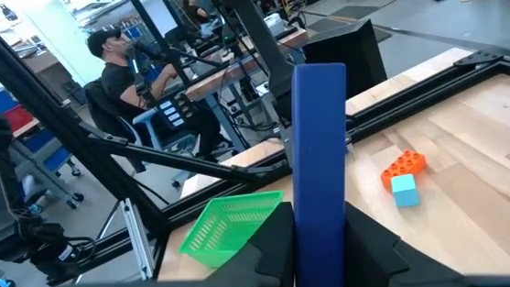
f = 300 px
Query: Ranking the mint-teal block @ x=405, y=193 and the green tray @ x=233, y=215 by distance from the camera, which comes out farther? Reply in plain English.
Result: Farther: the green tray
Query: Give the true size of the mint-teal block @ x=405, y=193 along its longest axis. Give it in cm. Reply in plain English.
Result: Approximately 4.1 centimetres.
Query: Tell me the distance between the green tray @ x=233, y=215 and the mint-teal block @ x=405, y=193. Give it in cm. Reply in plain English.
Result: Somewhere around 27.5 centimetres.
